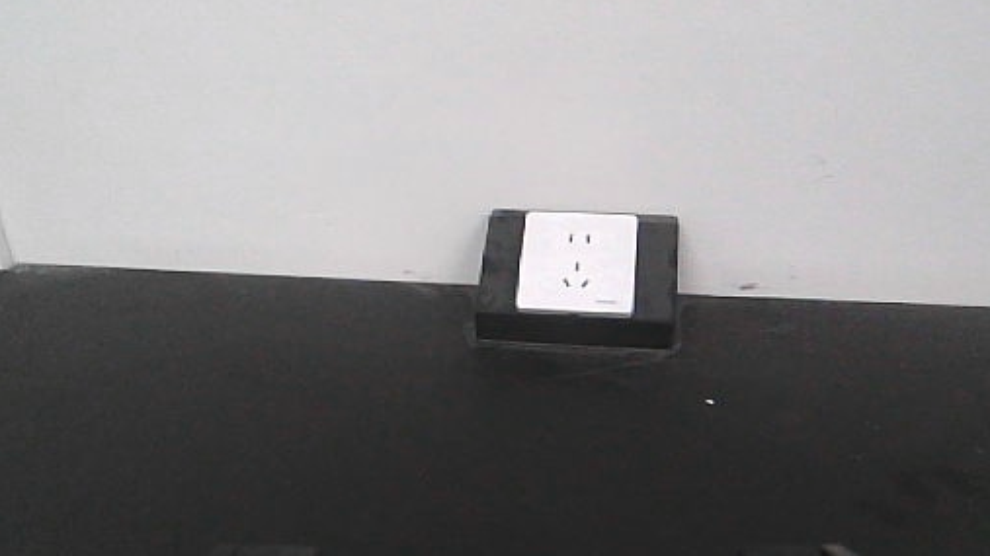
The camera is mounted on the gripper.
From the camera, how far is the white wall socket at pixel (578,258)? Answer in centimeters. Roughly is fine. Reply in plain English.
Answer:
The distance from the camera to the white wall socket at pixel (578,258) is 71 cm.
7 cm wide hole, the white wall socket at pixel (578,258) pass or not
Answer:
no
